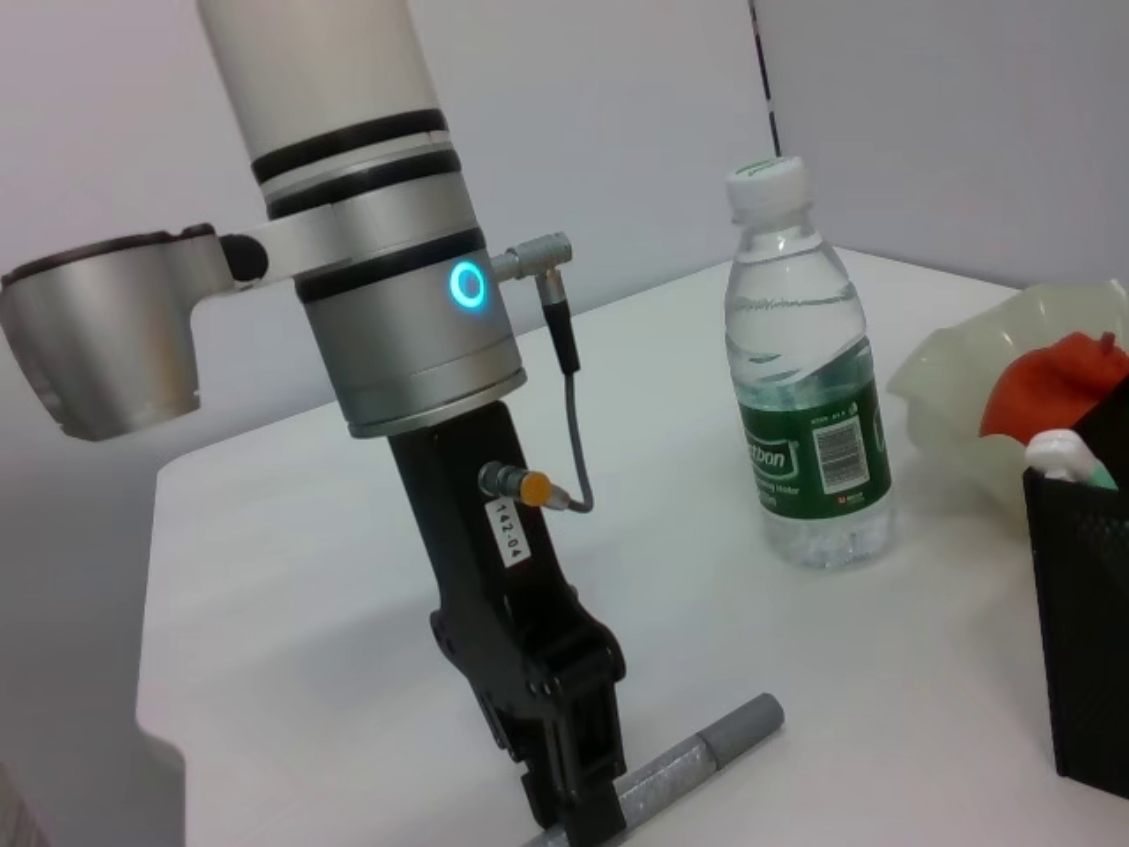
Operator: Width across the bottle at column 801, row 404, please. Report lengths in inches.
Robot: 2.3 in
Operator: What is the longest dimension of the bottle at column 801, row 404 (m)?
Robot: 0.180 m
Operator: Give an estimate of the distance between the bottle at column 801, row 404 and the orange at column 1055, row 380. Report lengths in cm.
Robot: 12.2 cm
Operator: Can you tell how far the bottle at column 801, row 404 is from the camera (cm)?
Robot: 44.8 cm
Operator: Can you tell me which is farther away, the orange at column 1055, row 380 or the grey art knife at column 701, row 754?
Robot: the orange
